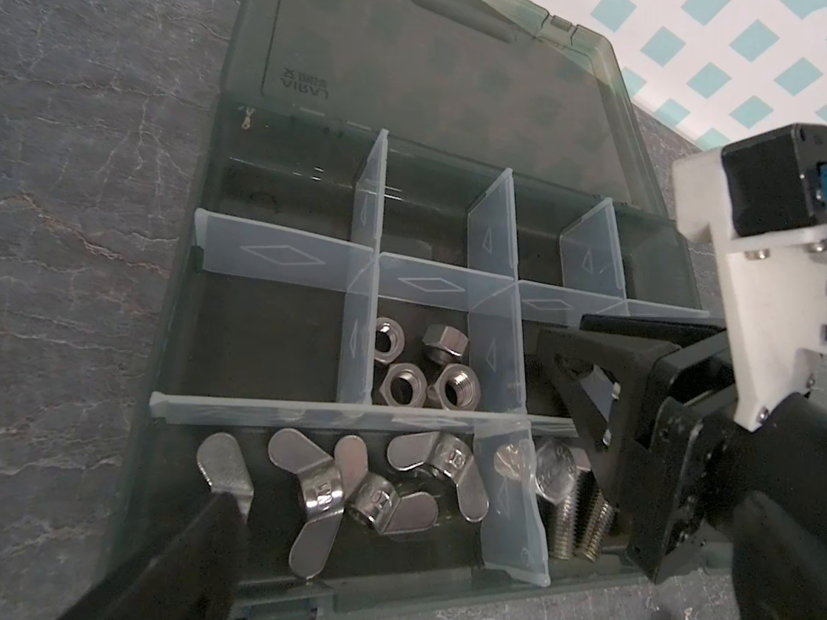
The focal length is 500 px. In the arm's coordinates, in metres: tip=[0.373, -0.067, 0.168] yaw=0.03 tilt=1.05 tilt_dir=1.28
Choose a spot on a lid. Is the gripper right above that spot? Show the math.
Lid: pixel (380, 40)
Where the gripper would land: (311, 535)
Error right in the picture: about 0.005 m
Error up in the picture: about 0.280 m
Picture right, in the arm's axes = (cos(yaw), sin(yaw)) = (cos(0.03), sin(0.03)) = (1.000, 0.030)
Picture up, in the arm's axes = (-sin(yaw), cos(yaw)) = (-0.030, 1.000)
Move = error right * picture right + error up * picture up = 0.005 * (1.000, 0.030) + 0.280 * (-0.030, 1.000) = (-0.003, 0.280) m
Goal = tip + move = (0.373, -0.067) + (-0.003, 0.280) = (0.370, 0.213) m
Distance to move = sqrt((-0.003)^2 + 0.280^2) = 0.280 m
Lined up (within 0.02 m)? 0.280 >= 0.02, so no
